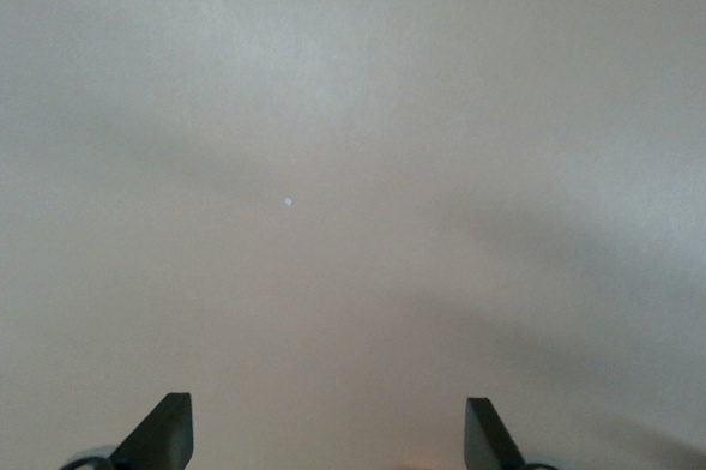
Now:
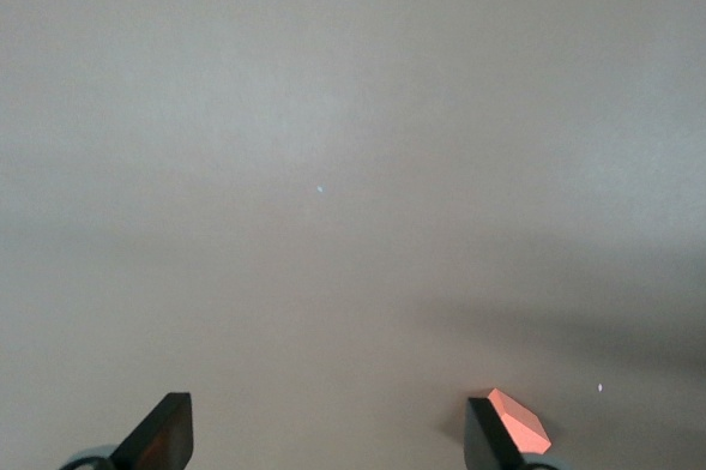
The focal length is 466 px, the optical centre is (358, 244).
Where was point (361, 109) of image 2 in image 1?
[358, 123]
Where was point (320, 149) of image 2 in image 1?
[298, 158]
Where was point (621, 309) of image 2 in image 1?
[599, 426]
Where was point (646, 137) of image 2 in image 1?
[689, 244]
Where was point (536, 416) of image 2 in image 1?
out of view
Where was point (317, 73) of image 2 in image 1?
[314, 64]
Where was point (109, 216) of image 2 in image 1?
[34, 172]
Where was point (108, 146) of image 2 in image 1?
[45, 88]
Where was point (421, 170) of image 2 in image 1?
[412, 214]
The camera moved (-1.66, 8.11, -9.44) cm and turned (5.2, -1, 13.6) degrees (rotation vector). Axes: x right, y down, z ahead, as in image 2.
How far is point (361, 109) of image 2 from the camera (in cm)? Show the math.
In image 1: (358, 123)
Lens distortion: small
Without the rotation = (358, 123) rotated by (-5.2, 1, -13.6) degrees = (343, 169)
Disparity in y = 169 - 109 = 60 px
Pixels from centre = 169 - 244 = -75 px
Depth = (focal length × move down - pixels from centre × move ahead) / disparity = (466 × 8.11 - (-75) × (-9.44)) / 60 = (3779.26 - 708) / 60 = 3071.26 / 60 = 51.2 cm
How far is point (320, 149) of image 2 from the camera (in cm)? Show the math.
In image 1: (298, 158)
Lens distortion: small
Without the rotation = (298, 158) rotated by (-5.2, 1, -13.6) degrees = (293, 216)
Disparity in y = 216 - 149 = 67 px
Pixels from centre = 216 - 244 = -28 px
Depth = (focal length × move down - pixels from centre × move ahead) / disparity = (466 × 8.11 - (-28) × (-9.44)) / 67 = (3779.26 - 264.32) / 67 = 3514.94 / 67 = 52.5 cm
